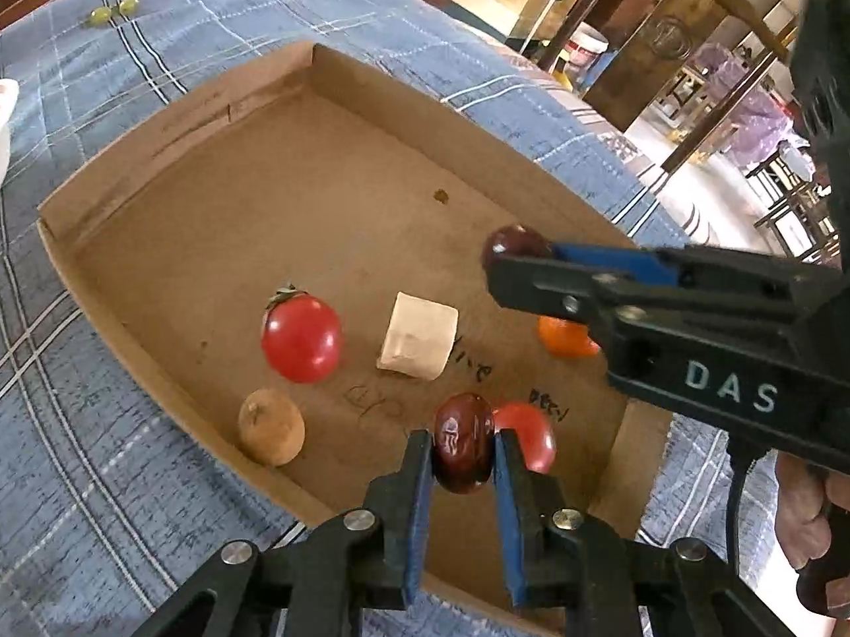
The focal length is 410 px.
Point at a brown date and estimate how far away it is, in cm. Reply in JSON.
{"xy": [465, 418], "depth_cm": 11.7}
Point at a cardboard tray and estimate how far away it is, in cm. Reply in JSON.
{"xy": [303, 168], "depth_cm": 20.4}
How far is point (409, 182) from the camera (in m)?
0.226
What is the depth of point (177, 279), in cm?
15.4
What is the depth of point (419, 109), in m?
0.221
